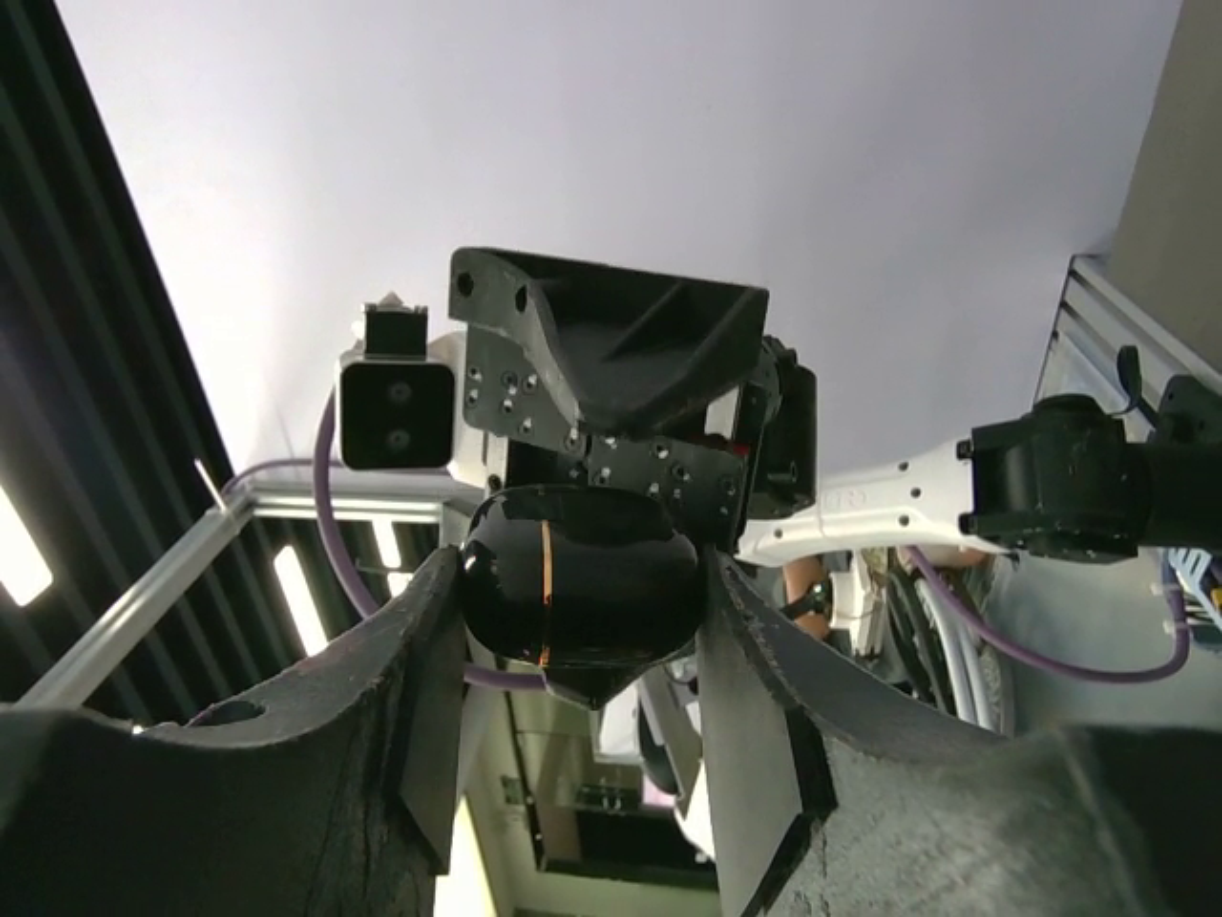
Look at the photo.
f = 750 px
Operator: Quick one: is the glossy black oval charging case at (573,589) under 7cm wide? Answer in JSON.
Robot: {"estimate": true}
